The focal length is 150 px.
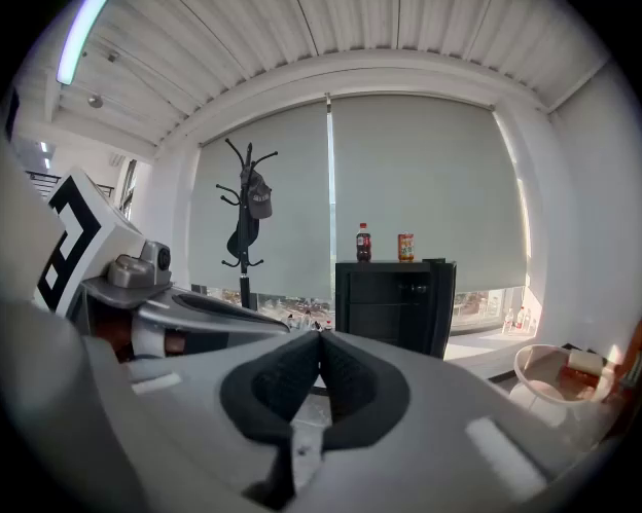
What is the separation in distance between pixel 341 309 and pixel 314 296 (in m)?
0.648

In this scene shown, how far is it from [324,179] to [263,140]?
833 mm

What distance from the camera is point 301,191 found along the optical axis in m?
1.190

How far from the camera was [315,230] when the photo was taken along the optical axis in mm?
1166

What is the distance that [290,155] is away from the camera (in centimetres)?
121.3

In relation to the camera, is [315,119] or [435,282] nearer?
[435,282]

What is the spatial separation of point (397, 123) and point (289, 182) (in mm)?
1054

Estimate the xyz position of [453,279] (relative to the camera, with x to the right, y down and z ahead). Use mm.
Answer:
(440, 77, 425)

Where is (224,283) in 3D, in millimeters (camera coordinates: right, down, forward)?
(-971, 273, 1411)

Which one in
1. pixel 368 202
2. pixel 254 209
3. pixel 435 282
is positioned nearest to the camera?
pixel 435 282

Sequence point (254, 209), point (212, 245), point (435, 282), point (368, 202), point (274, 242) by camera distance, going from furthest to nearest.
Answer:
point (212, 245) → point (274, 242) → point (368, 202) → point (254, 209) → point (435, 282)

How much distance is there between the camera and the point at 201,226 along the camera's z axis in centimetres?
150.4

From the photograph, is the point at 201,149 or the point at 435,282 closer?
the point at 435,282

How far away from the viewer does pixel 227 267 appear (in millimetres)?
1395

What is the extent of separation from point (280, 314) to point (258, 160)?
1209mm

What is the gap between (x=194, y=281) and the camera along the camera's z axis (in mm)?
1542

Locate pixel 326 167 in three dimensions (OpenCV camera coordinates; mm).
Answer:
(46, -715, 1136)

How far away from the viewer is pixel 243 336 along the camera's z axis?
8.7cm

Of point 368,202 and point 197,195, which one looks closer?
point 368,202

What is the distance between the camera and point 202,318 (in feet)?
0.272

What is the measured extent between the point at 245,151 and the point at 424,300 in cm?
192.1

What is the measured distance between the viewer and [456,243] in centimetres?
91.2

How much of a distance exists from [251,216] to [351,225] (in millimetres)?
675
